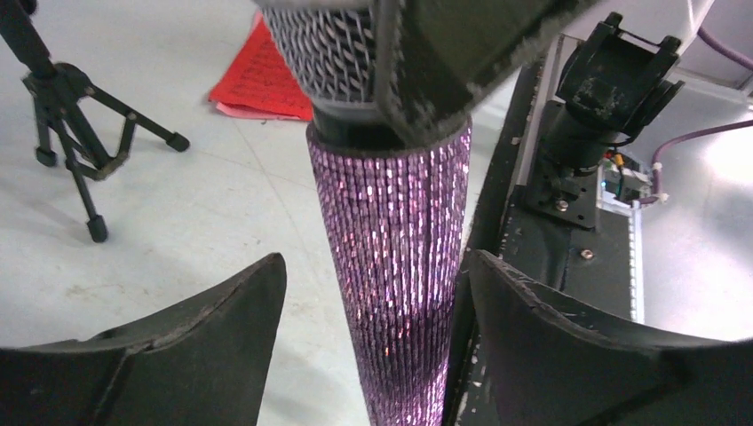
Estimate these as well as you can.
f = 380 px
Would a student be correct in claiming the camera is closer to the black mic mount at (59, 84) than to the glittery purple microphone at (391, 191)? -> no
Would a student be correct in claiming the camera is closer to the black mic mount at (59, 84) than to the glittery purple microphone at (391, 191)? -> no
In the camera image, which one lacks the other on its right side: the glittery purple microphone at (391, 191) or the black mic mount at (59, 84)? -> the glittery purple microphone
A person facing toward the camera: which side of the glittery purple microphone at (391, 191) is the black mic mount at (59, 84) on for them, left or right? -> right
